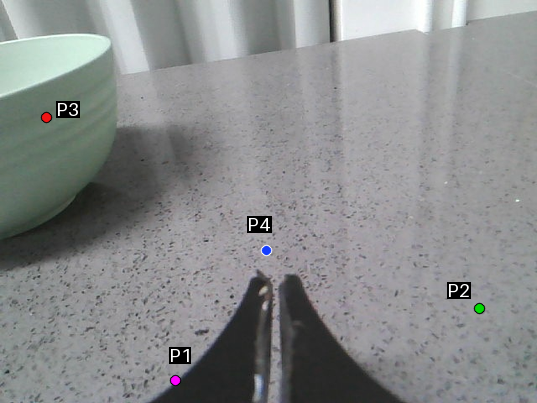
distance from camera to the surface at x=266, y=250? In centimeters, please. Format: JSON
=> {"answer_cm": 22.6}
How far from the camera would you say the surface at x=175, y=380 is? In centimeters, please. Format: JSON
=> {"answer_cm": 16.6}
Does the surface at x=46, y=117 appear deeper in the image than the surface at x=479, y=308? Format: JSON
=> {"answer": true}
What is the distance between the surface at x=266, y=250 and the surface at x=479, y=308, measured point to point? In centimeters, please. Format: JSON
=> {"answer_cm": 10.6}
